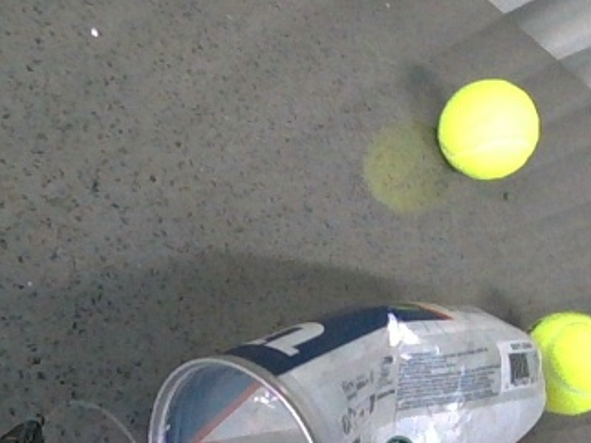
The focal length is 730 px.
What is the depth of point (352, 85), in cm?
45.3
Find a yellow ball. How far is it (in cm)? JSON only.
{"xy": [487, 127], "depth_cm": 48.3}
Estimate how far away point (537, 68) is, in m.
0.757
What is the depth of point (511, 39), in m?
0.718
